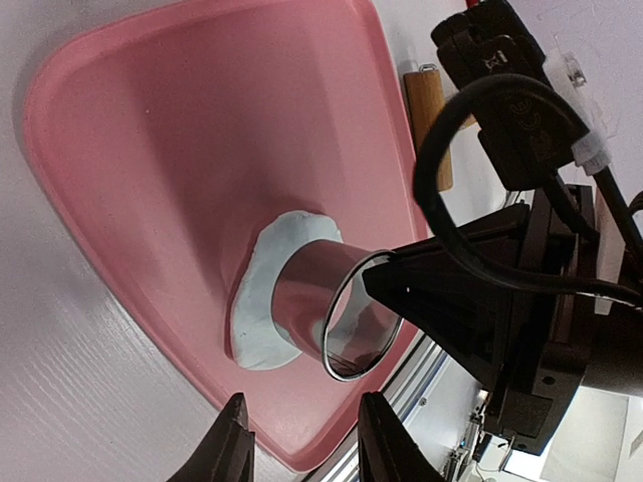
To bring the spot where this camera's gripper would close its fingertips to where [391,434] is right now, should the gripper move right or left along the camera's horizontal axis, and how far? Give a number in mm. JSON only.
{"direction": "right", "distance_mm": 18}

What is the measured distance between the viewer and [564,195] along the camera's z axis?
9.0 centimetres

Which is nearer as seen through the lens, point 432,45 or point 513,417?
point 513,417

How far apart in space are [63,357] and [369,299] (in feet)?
0.479

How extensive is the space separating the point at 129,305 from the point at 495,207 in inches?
22.64

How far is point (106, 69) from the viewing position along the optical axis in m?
0.106

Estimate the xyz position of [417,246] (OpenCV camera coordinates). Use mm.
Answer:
(46, 5, 148)

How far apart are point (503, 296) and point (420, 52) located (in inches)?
10.26

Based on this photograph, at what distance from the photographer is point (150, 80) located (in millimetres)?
120

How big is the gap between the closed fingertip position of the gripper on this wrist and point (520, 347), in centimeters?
7.3

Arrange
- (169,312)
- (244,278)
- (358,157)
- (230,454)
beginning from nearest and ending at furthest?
1. (230,454)
2. (169,312)
3. (244,278)
4. (358,157)

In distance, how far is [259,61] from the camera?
157 millimetres

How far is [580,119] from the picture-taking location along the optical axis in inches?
2.40

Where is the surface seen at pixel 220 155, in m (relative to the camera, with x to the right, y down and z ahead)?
(-0.043, -0.037, 0.151)

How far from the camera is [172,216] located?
5.46 inches

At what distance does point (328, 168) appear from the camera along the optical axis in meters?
0.206

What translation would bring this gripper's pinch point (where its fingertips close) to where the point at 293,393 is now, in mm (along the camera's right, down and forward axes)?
(-13, 55, 120)

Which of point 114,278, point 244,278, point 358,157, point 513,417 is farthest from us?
point 358,157

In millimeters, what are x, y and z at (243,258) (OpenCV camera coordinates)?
(-35, 12, 170)

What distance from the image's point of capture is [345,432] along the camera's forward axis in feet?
0.832

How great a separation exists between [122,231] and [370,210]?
0.171m

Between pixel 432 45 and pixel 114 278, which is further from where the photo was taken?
pixel 432 45

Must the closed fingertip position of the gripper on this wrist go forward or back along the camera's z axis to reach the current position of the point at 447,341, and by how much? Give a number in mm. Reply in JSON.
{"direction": "forward", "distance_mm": 46}

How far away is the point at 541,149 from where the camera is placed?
0.074 metres

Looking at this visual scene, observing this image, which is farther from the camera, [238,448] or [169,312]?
[169,312]

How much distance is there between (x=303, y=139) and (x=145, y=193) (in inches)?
3.73

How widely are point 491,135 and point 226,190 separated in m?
0.117
